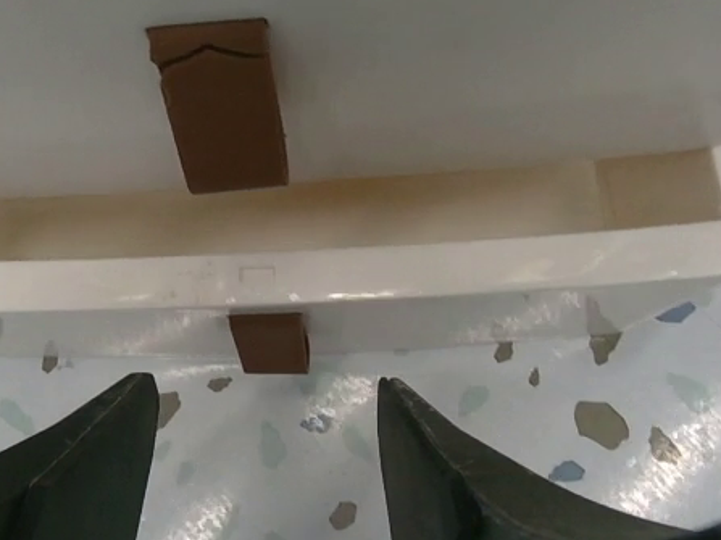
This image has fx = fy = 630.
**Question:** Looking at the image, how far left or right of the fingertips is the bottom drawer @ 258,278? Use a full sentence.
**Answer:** The sideways correction needed to align the end effector with the bottom drawer @ 258,278 is 0.002 metres left.

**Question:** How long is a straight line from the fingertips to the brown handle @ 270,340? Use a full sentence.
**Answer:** From the fingertips, the distance to the brown handle @ 270,340 comes to 0.032 metres.

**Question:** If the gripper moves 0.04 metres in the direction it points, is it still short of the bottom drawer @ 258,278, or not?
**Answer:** no

